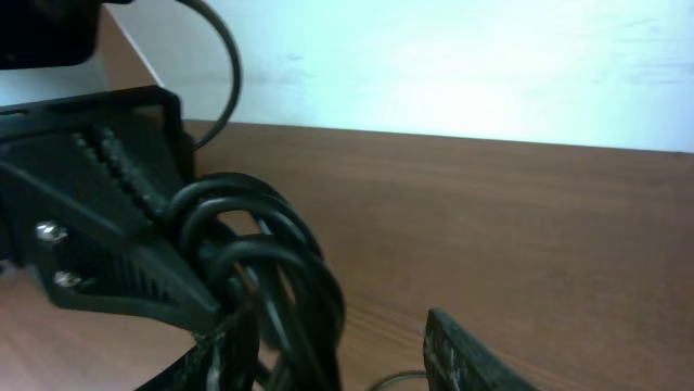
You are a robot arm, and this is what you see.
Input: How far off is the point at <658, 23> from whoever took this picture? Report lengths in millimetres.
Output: 442 mm or so.
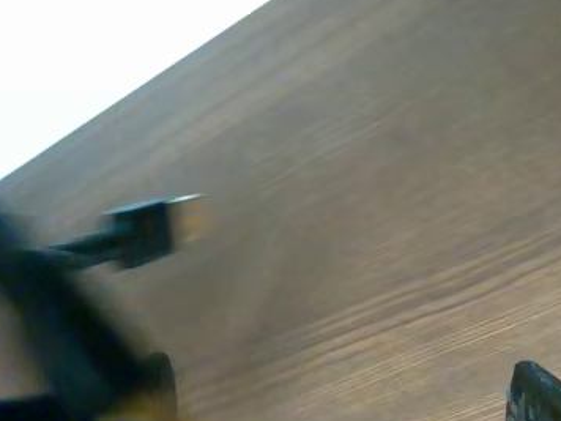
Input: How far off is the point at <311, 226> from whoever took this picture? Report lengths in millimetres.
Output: 450 mm or so.
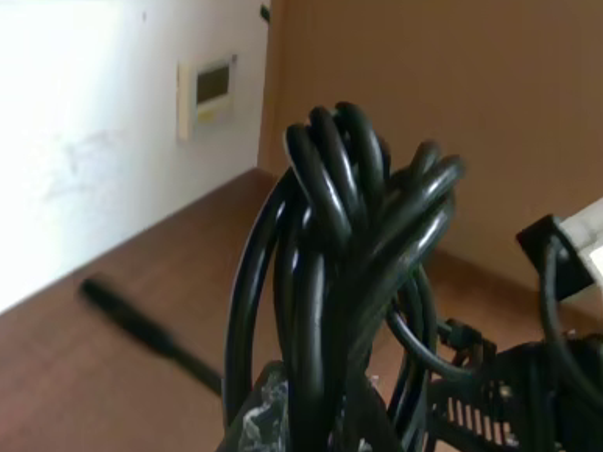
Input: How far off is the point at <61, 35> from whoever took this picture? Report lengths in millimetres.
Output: 572 mm or so.
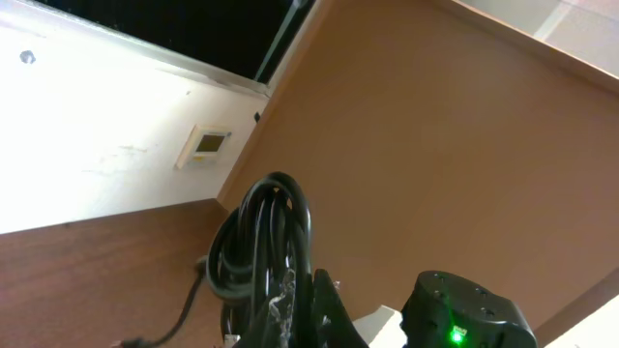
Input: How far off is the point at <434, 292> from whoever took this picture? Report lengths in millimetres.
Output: 195 mm or so.
